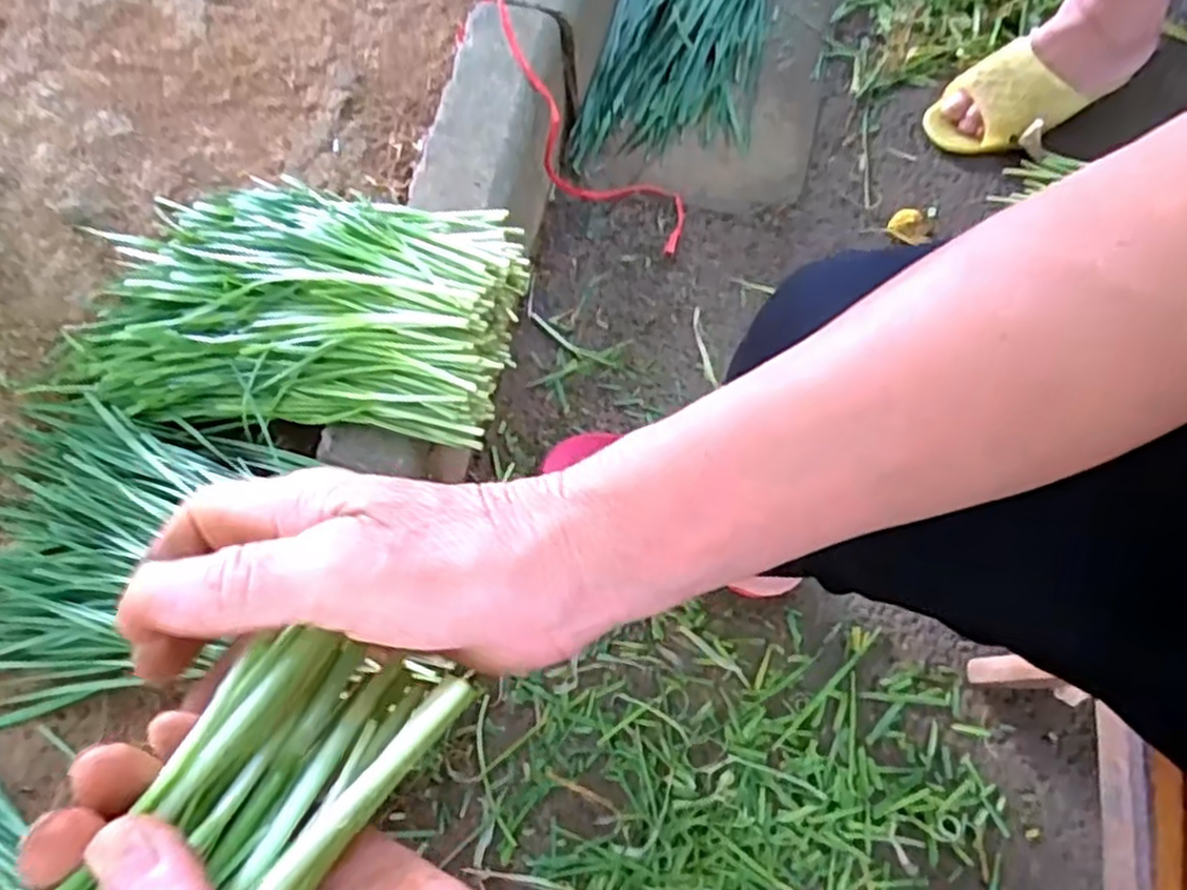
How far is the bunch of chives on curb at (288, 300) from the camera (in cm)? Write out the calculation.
Opposite edges: (67, 334), (503, 371)
Real size: about 36.1 cm
Size in the image = sqrt((503 - 67)^2 + (371 - 334)^2) = 438 px
Focal length: about 800 px
Depth = focal length * real size / size in the image = 800 * 36.1 / 438 = 65.9 cm
